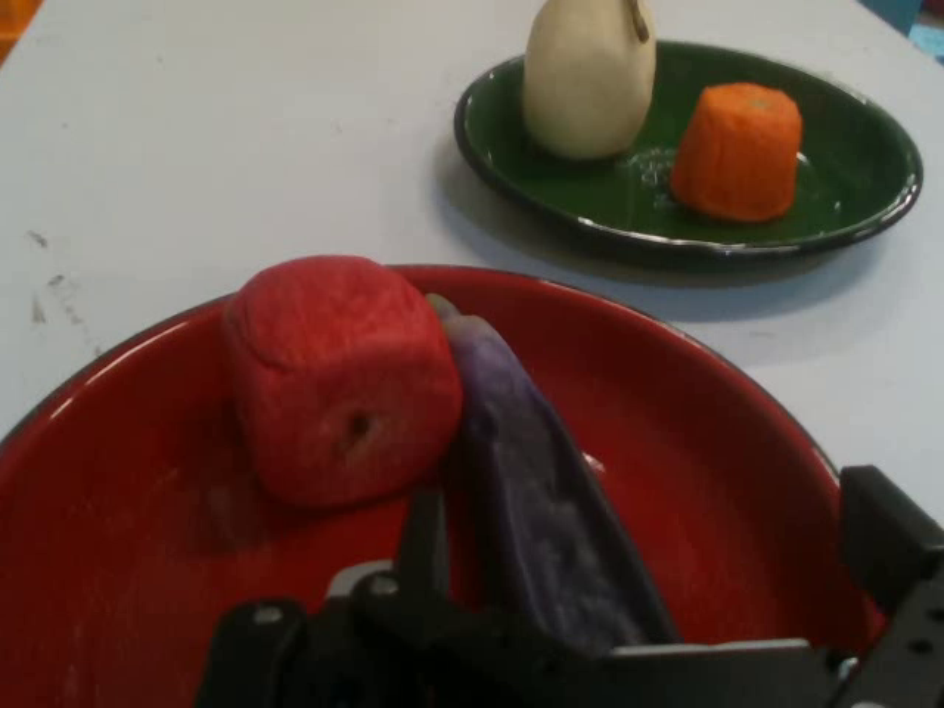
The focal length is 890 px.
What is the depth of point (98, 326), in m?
0.35
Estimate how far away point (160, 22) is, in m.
0.59
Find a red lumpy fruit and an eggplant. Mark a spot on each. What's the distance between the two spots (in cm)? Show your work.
Red lumpy fruit: at (342, 376), depth ≈ 25.1 cm
Eggplant: at (540, 500), depth ≈ 24.7 cm
Offset across the image ≈ 6.5 cm
Depth offset = 25.1 − 24.7 = 0.4 cm
Distance = √(offset across the image² + depth offset²) = √(6.5² + 0.4²) = 6.5 cm
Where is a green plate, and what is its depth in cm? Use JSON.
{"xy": [863, 161], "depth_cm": 44.6}
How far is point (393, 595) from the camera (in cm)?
12.6
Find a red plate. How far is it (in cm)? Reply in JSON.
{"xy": [710, 443], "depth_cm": 29.1}
